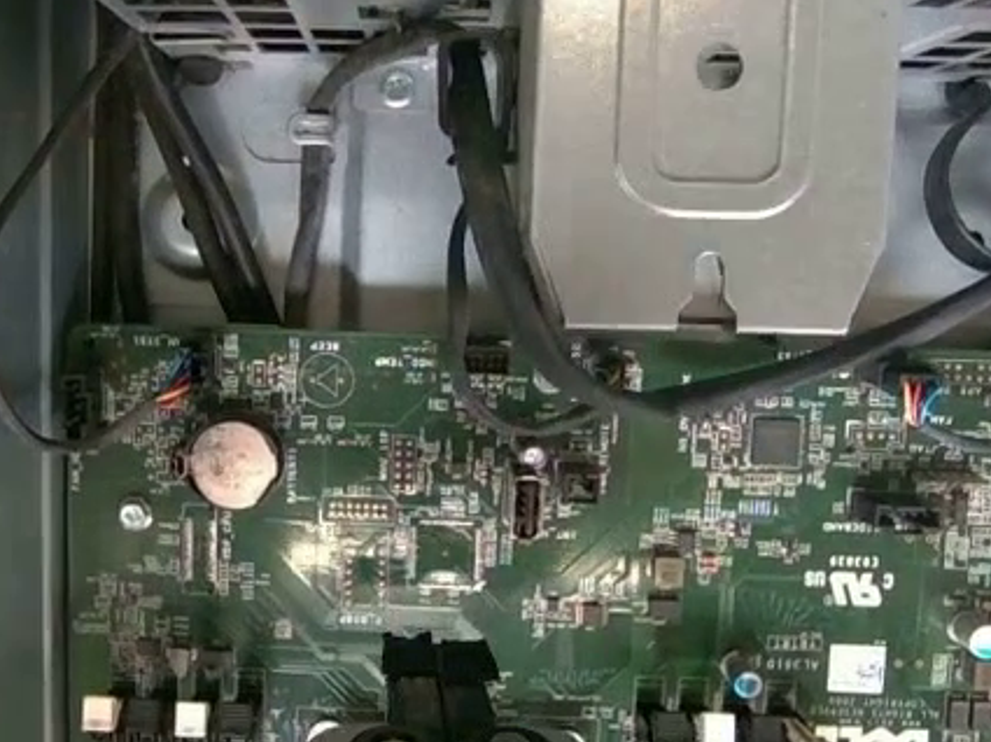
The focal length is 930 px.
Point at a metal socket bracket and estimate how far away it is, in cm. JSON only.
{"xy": [714, 38], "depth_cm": 12.4}
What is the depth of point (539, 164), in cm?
12.6
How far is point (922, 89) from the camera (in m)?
0.220
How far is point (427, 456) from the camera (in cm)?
21.4
